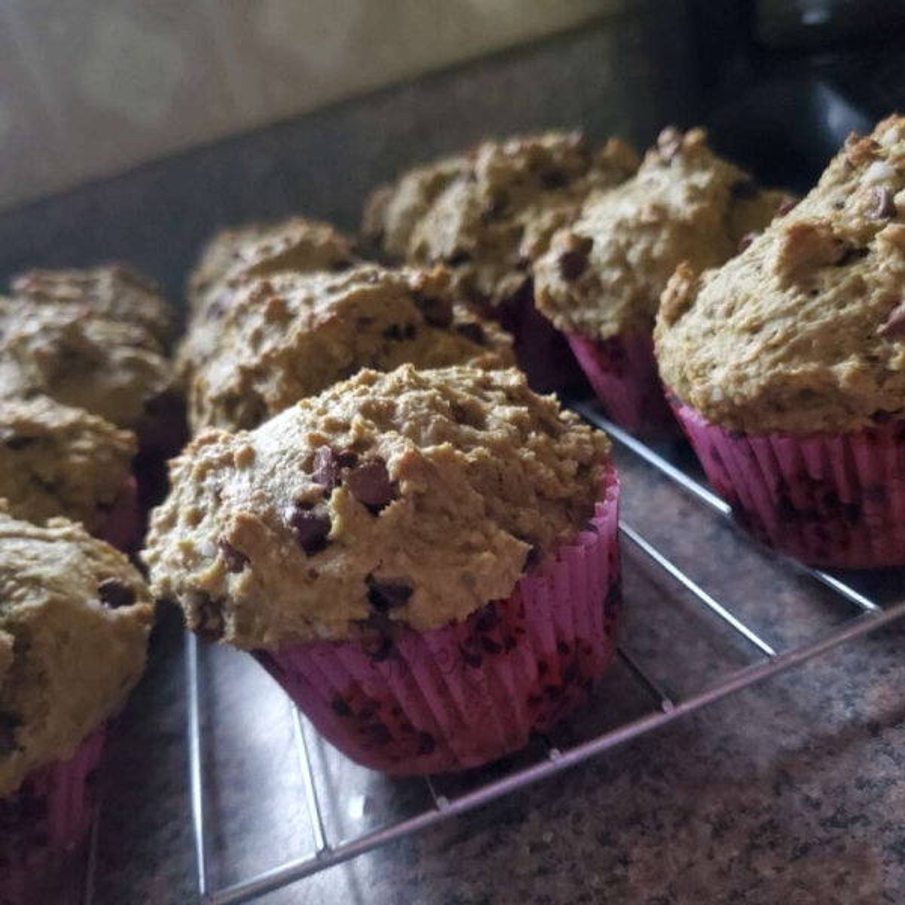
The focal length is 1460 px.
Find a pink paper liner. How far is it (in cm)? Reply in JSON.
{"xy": [469, 665], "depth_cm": 24.0}
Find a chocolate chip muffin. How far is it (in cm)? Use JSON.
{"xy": [406, 560], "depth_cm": 23.1}
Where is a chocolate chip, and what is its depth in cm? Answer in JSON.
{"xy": [371, 484], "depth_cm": 23.5}
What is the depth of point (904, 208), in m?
0.252
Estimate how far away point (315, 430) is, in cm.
24.7
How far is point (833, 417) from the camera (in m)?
0.246
